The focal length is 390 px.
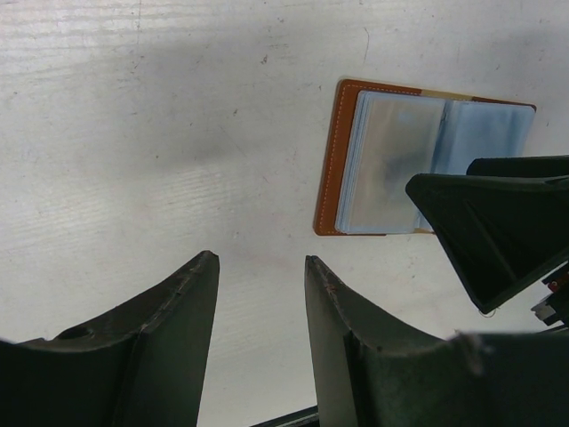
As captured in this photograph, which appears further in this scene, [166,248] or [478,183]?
[166,248]

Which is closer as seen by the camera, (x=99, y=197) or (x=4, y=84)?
(x=4, y=84)

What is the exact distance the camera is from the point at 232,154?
9.30 inches

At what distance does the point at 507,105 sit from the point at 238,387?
290 millimetres

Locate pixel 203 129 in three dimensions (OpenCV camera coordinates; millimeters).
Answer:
(-48, -49, 225)

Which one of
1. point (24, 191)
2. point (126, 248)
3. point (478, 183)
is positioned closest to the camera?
point (478, 183)

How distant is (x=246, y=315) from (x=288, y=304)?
3.3 centimetres

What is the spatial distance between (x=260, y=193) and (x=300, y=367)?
16.0 centimetres

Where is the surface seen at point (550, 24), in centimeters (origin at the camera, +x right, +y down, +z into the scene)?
(18.5, -13.1, 27.2)

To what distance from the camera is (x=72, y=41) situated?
0.189 meters

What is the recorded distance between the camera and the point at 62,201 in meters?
0.215

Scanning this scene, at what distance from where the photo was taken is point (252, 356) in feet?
0.981

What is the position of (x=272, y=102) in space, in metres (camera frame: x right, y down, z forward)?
(-0.007, -0.066, 0.232)

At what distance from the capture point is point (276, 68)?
0.226m

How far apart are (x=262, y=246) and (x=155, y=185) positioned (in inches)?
3.28

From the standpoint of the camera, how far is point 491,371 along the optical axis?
31mm

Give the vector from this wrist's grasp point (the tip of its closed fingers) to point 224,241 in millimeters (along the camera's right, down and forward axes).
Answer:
(-30, 0, 107)

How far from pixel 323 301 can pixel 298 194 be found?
0.545ft

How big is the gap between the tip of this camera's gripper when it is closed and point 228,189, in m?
0.104

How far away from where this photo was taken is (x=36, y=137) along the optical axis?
0.655 ft

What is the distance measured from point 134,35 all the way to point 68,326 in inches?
7.21

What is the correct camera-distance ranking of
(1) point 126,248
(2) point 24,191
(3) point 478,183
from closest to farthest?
(3) point 478,183, (2) point 24,191, (1) point 126,248

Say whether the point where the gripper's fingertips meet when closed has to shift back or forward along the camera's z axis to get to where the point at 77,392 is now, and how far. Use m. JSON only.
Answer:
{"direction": "back", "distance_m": 0.099}

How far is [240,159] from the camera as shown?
239 mm

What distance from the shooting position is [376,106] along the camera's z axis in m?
0.242

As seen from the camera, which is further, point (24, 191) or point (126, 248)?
point (126, 248)

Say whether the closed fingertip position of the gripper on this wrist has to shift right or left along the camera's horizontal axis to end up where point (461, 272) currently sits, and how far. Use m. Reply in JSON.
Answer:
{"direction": "right", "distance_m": 0.098}
